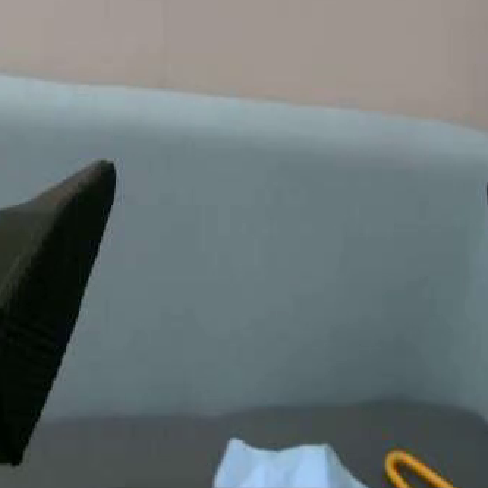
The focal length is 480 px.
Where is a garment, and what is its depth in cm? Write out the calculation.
Location: (286, 468)
Edges: (219, 465), (346, 466)
Size in the image = sqrt((346 - 219)^2 + (466 - 465)^2) = 127 px
Real size: about 16.4 cm
Depth = focal length * real size / size in the image = 480 * 16.4 / 127 = 62.0 cm
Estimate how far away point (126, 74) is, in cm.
78.5
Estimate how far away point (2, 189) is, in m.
0.66
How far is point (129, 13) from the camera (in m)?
0.77
